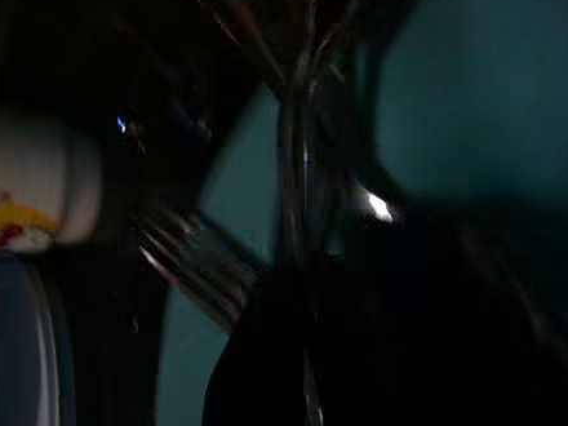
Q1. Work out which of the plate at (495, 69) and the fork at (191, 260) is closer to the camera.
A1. the plate

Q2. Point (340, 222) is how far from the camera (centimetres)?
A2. roughly 11 cm

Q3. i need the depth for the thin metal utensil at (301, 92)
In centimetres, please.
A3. roughly 11 cm

